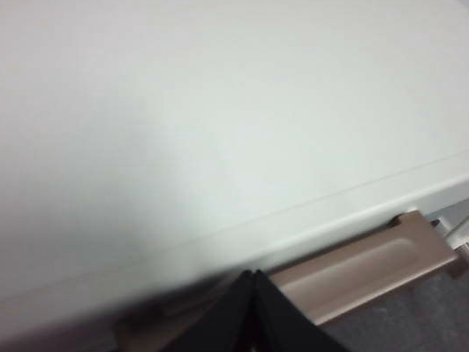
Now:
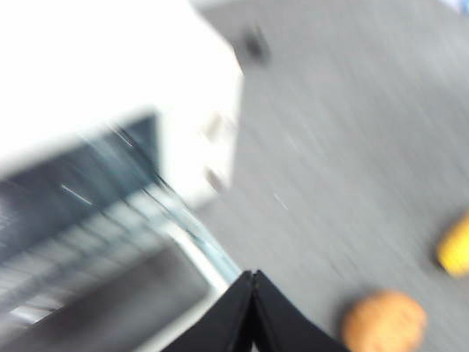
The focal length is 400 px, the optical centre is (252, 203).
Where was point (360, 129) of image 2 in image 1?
out of view
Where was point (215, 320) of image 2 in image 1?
on the gripper
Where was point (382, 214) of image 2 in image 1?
out of view
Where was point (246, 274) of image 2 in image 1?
on the gripper
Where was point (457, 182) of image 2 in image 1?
out of view
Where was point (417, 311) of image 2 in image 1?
out of view
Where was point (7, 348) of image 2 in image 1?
out of view
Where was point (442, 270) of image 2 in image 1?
out of view
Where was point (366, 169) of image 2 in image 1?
out of view
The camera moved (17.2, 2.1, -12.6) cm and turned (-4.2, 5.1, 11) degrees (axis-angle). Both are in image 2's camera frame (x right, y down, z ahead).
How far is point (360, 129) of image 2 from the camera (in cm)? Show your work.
Same point in image 1: out of view, so can't triangulate
Depth by eye ≈ 63.5 cm
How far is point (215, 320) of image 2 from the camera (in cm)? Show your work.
Same point in image 1: it moves with the camera, so can't triangulate
Depth by eye ≈ 9.5 cm
